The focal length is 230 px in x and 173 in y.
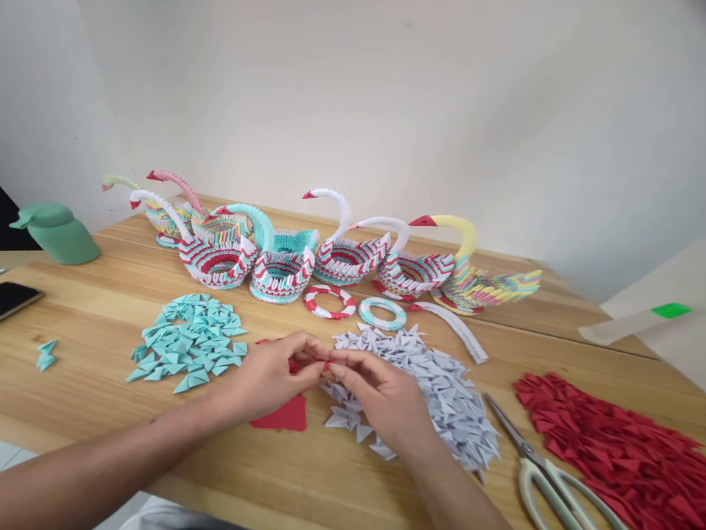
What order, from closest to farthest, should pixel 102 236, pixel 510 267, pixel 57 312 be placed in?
pixel 57 312
pixel 102 236
pixel 510 267

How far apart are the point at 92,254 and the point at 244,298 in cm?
32.6

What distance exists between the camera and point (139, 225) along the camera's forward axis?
1.525 feet

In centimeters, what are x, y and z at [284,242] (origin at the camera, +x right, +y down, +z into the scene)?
(-15.3, -6.7, 50.8)

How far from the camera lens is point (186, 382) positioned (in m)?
0.236

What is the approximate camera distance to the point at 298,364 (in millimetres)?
279

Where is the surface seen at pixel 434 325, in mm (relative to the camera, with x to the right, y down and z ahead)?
(139, 149, 500)

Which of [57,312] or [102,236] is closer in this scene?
[57,312]

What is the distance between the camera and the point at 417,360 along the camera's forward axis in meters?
0.392

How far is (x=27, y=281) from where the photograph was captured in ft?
0.801

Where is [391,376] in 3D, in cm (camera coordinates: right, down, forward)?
(3.4, 14.4, 24.9)

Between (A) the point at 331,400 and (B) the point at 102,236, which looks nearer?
(A) the point at 331,400

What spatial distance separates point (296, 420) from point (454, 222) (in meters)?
0.455

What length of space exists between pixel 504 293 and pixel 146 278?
657 millimetres

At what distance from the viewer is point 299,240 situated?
1.670 feet

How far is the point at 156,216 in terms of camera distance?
0.388 m

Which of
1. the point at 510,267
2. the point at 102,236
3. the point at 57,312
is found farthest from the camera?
the point at 510,267

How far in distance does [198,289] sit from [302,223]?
1.623 ft

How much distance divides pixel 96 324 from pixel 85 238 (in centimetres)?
22.4

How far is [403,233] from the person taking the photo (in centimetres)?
42.9

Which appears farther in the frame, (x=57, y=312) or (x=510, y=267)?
(x=510, y=267)

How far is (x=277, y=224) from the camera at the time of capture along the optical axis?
2.426 feet

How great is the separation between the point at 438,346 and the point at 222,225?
52.0 cm
